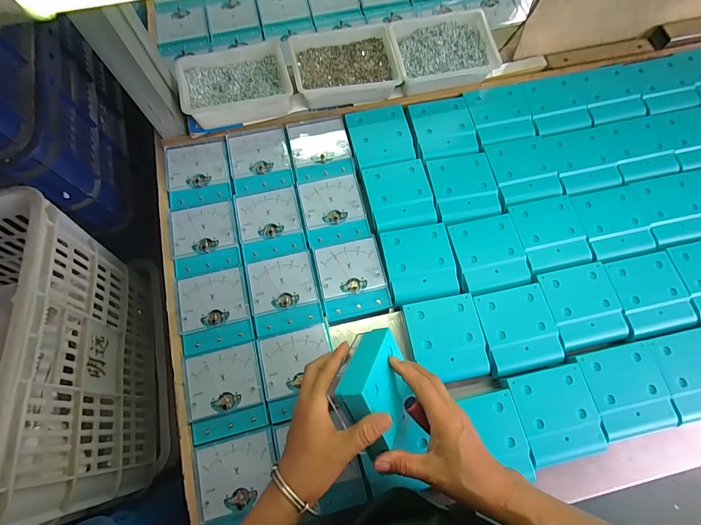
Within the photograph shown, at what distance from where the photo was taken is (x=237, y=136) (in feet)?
1.896

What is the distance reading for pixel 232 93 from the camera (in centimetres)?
56.4

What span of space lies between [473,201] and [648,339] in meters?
0.306

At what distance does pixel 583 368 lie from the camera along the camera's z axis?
1.507 feet

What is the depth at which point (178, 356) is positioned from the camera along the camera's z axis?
18.74 inches

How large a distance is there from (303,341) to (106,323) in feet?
1.091

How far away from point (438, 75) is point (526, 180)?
0.226 metres

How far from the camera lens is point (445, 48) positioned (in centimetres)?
58.3

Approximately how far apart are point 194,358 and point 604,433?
54.8 centimetres

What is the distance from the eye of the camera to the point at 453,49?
581 mm

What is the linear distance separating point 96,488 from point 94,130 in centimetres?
54.6

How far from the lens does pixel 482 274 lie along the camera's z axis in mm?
504

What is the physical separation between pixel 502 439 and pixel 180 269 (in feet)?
1.653

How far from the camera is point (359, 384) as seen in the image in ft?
1.060

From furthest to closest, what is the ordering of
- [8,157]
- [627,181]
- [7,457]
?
[627,181] > [8,157] > [7,457]

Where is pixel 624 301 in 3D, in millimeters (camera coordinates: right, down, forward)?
(390, 56, 487)

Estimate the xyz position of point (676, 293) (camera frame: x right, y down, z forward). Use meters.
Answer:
(0.468, 0.045, 0.491)

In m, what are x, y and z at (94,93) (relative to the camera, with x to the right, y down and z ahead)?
(-0.457, -0.303, 0.611)

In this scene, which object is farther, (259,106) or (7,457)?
(259,106)

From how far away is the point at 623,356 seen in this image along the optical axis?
0.465m

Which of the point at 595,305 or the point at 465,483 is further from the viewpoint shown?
the point at 595,305

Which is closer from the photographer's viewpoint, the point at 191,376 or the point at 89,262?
the point at 191,376

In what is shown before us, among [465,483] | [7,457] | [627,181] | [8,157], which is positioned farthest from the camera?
[627,181]
